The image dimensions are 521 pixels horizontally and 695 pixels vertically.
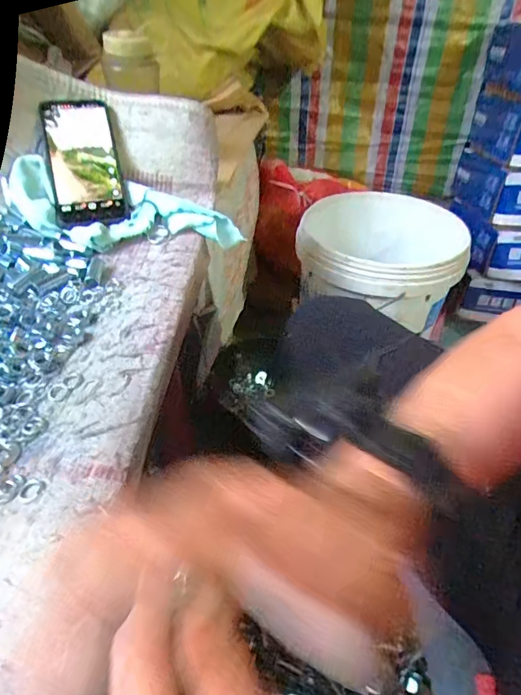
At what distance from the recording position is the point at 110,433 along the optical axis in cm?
28.2

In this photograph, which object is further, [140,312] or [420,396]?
[140,312]

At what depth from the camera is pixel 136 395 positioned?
0.31 meters

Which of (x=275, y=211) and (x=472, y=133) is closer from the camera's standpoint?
(x=275, y=211)

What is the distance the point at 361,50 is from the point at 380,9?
0.12 m

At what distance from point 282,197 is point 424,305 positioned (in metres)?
0.38

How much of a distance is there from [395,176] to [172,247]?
1.05 metres

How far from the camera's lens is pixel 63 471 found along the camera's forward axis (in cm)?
26.2

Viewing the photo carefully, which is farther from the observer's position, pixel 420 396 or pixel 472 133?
pixel 472 133

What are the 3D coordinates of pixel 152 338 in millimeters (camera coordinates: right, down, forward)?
(-87, -7, 348)

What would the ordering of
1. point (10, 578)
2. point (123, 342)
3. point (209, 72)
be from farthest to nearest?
point (209, 72) > point (123, 342) > point (10, 578)

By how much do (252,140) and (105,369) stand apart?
0.78 m

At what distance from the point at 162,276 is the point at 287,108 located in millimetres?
922

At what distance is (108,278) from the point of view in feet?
1.36

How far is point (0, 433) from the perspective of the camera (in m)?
0.28

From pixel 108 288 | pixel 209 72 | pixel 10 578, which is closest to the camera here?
pixel 10 578

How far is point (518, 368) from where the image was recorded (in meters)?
0.25

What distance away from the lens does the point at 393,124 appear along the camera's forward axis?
1201 millimetres

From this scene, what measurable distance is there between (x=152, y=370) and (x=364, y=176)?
117.7 cm

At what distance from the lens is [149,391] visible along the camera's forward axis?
1.022ft

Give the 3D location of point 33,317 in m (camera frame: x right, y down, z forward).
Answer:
(-0.188, -0.025, 0.358)

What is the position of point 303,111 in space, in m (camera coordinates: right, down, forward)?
(0.122, -0.665, 1.219)

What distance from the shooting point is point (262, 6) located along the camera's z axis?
0.96 m
